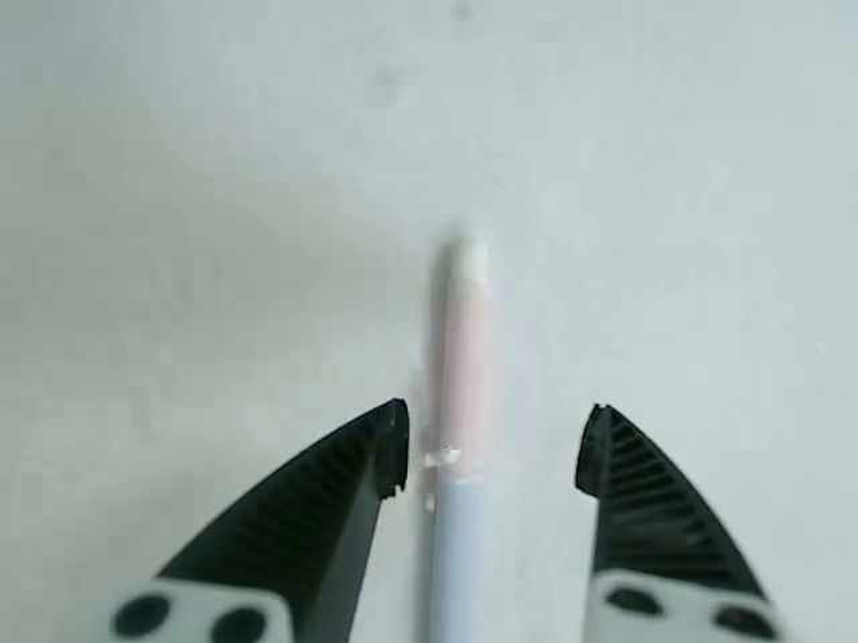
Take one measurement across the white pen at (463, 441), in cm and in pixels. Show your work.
Real size ≈ 1.4 cm
Edge pixels: (440, 441), (483, 442)
Size in the image = √((483 − 440)² + (442 − 441)²) = 43 px
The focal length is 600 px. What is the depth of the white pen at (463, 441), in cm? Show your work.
Distance from the camera = focal length × real size ÷ size in the image = 600 × 1.4 ÷ 43 = 19.5 cm
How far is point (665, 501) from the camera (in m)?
0.098
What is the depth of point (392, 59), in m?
0.183
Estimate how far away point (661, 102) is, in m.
0.201
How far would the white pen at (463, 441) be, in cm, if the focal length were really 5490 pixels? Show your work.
Distance from the camera = focal length × real size ÷ size in the image = 5490 × 1.4 ÷ 43 = 178.7 cm
